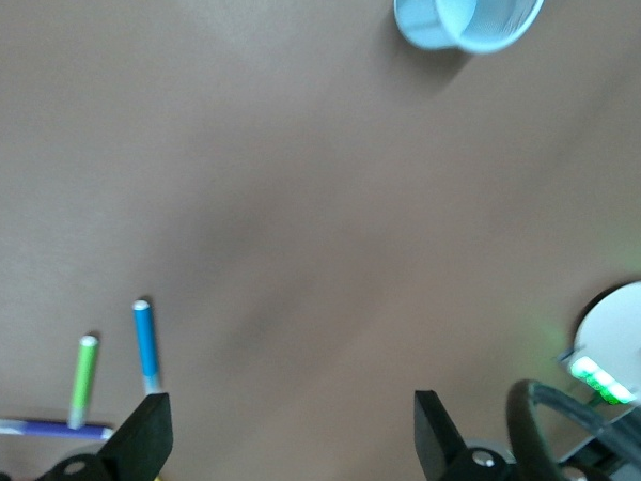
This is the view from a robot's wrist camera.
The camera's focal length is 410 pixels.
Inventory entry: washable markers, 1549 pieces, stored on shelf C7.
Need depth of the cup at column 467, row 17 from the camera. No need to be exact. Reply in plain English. 39 cm from the camera.
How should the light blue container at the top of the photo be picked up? Grip it gently by its sides so it doesn't get squeezed out of shape.
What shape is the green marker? A long, thin cylinder
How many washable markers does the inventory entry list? 1549 pieces
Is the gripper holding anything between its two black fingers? No, the space between the fingers is empty.
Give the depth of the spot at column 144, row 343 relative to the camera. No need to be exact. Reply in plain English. Depth: 47 cm.
